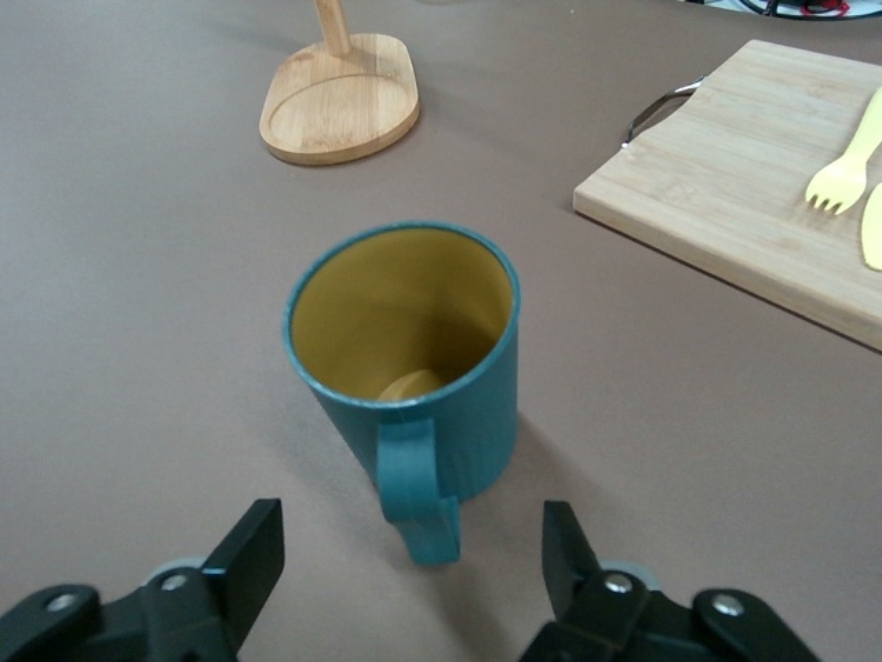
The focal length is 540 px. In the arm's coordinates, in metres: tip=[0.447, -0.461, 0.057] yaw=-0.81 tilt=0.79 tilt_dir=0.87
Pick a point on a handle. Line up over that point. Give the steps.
Handle: at (421, 498)
Where the gripper would land: (439, 594)
Offset right in the image ≈ 0.005 m, ignoring height (the point only appears left of the landing spot because of the viewpoint)
Offset up in the image ≈ 0.008 m
Image right, in the arm's axes = (cos(yaw), sin(yaw)) = (cos(-0.81), sin(-0.81)) = (0.689, -0.724)
Image up, in the arm's axes = (-sin(yaw), cos(yaw)) = (0.724, 0.689)
Move = offset right × image right + offset up × image up = 0.005 × (0.689, -0.724) + 0.008 × (0.724, 0.689) = (0.009, 0.002) m
Goal = tip + move = (0.447, -0.461) + (0.009, 0.002) = (0.456, -0.459) m
Length of the move = √(0.009² + 0.002²) = 0.009 m
Already lined up (within 0.02 m)? 0.009 < 0.02, so yes
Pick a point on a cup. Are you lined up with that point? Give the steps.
Cup: at (407, 364)
Where the gripper would land: (439, 594)
Offset right in the image ≈ -0.014 m
Offset up in the image ≈ 0.107 m
Image right, in the arm's axes = (cos(yaw), sin(yaw)) = (cos(-0.81), sin(-0.81)) = (0.689, -0.724)
Image up, in the arm's axes = (-sin(yaw), cos(yaw)) = (0.724, 0.689)
Move = offset right × image right + offset up × image up = -0.014 × (0.689, -0.724) + 0.107 × (0.724, 0.689) = (0.068, 0.084) m
Goal = tip + move = (0.447, -0.461) + (0.068, 0.084) = (0.515, -0.377) m
Length of the move = √(0.068² + 0.084²) = 0.108 m
Lined up (within 0.02 m)? 0.108 ≥ 0.02, so no
